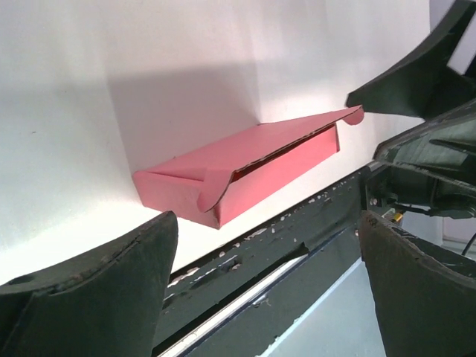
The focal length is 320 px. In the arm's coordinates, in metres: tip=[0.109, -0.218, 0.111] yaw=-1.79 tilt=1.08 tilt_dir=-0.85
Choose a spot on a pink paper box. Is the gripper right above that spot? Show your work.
Pink paper box: at (209, 184)
Spot straight below the gripper: (230, 211)
Gap right in the image: about -0.015 m
Gap up in the image: about 0.015 m
Image right, in the arm's axes = (cos(yaw), sin(yaw)) = (cos(-1.79), sin(-1.79)) = (-0.217, -0.976)
Image up, in the arm's axes = (-sin(yaw), cos(yaw)) = (0.976, -0.217)
Move = gap right * image right + gap up * image up = -0.015 * (-0.217, -0.976) + 0.015 * (0.976, -0.217) = (0.018, 0.011) m
Goal = tip + move = (0.109, -0.218) + (0.018, 0.011) = (0.127, -0.207) m
Distance to move = sqrt(0.018^2 + 0.011^2) = 0.021 m
Lined up (within 0.02 m)? 0.021 >= 0.02, so no
